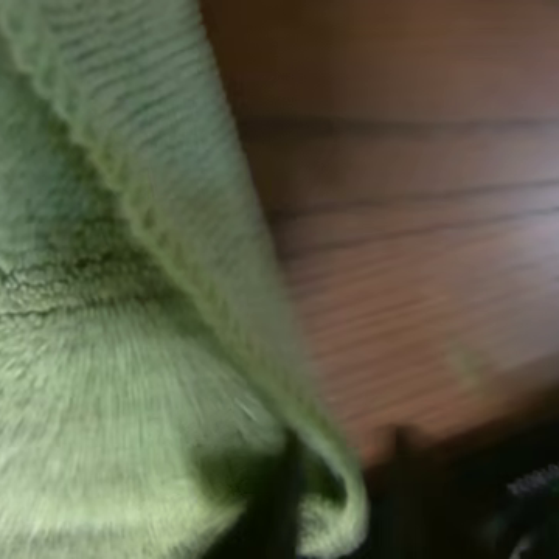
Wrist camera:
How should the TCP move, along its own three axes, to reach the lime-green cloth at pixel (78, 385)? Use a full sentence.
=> Relative to the gripper's fingertips, the lime-green cloth is positioned 5.8 cm to the left, 0.3 cm up and 1.9 cm forward.
